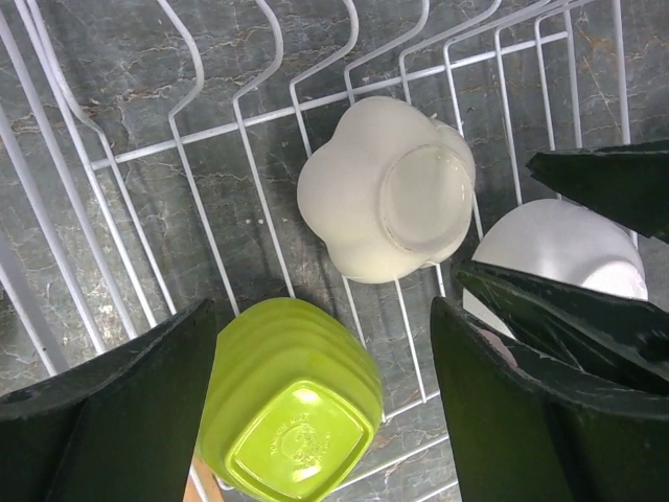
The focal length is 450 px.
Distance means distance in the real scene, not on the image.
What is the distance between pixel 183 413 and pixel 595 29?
1.106ft

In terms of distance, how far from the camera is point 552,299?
0.480ft

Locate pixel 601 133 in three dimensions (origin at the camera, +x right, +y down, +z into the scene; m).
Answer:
(0.186, -0.082, 0.316)

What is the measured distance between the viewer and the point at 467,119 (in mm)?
283

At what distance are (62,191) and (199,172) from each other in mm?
67

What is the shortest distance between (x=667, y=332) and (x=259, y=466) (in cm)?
16.8

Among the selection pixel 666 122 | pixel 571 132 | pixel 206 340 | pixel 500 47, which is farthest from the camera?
pixel 666 122

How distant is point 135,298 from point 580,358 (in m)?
0.211

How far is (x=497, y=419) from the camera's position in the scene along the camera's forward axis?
3.57 inches

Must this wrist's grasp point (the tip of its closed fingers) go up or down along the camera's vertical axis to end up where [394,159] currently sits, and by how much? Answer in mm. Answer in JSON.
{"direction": "up", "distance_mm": 60}

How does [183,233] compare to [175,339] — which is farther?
[183,233]

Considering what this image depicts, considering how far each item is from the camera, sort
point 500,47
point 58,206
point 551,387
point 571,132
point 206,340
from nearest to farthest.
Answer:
point 551,387
point 206,340
point 58,206
point 500,47
point 571,132

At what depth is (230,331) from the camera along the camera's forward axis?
22.6 centimetres

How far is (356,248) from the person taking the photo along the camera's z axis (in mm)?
217

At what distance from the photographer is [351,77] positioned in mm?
256

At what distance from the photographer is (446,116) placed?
0.278 metres

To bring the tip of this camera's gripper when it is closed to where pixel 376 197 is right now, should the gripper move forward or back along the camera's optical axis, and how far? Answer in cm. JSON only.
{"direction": "forward", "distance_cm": 5.6}

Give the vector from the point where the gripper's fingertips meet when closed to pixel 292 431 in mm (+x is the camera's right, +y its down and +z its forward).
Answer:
(-15, 64, 57)

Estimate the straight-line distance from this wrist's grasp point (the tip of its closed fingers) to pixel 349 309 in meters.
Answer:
0.136

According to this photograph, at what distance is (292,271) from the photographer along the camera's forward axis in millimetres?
267

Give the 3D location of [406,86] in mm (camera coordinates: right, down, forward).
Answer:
(42, -96, 265)

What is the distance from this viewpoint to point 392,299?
0.292 metres

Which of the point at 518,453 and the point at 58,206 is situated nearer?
the point at 518,453

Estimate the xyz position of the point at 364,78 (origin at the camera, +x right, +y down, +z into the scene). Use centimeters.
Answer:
(1.7, -9.8, 25.8)

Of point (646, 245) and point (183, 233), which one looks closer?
point (183, 233)

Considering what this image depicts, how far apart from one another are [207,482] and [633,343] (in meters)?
0.225

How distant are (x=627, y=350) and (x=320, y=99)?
170mm
